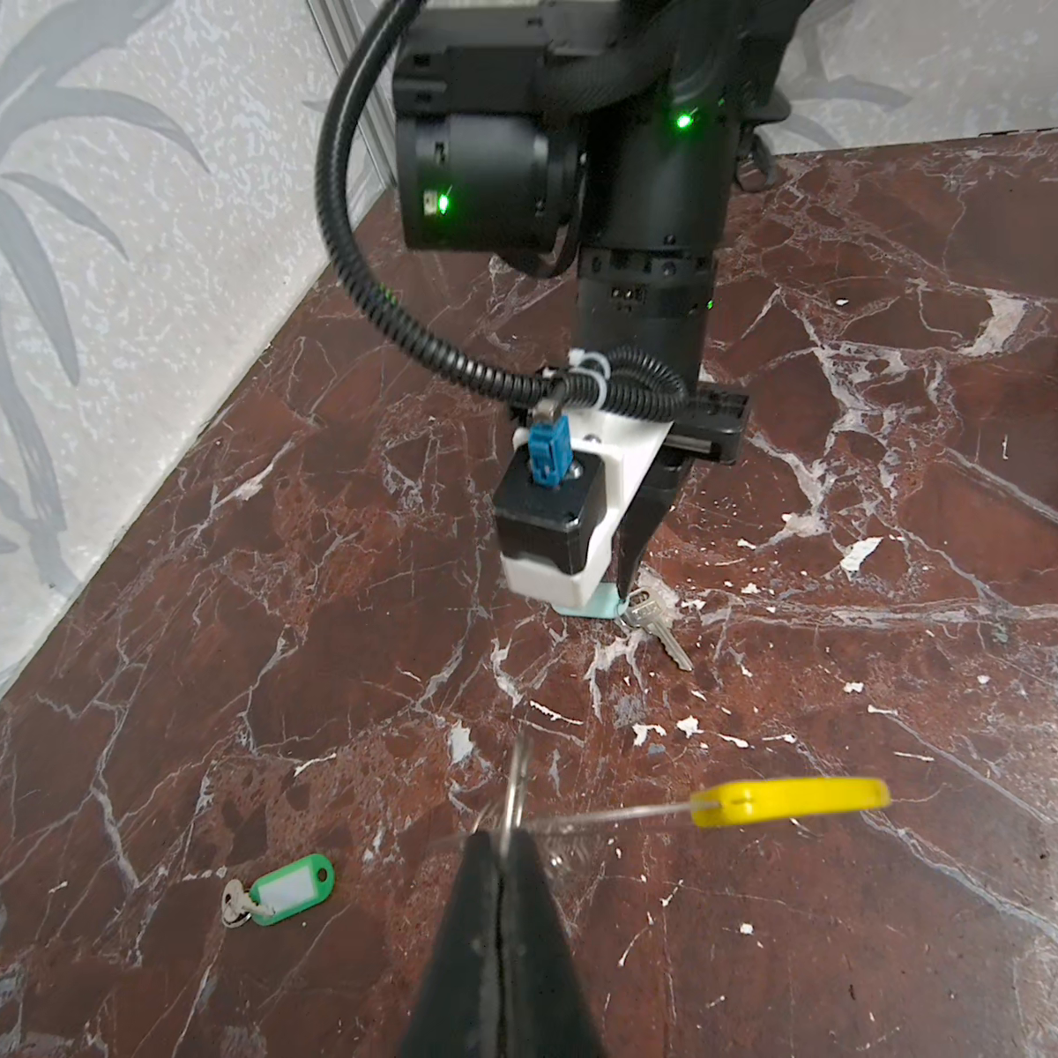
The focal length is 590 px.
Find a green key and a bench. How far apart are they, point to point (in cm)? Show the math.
Green key: at (279, 891), depth ≈ 31.1 cm
Bench: at (944, 549), depth ≈ 31.8 cm
Difference across the image ≈ 39.2 cm
Depth difference = 31.8 - 31.1 = 0.7 cm
Total distance = √(difference across the image² + depth difference²) = √(39.2² + 0.7²) = 39.2 cm
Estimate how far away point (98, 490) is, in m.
0.533
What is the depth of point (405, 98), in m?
0.194
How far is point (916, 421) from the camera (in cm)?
36.4
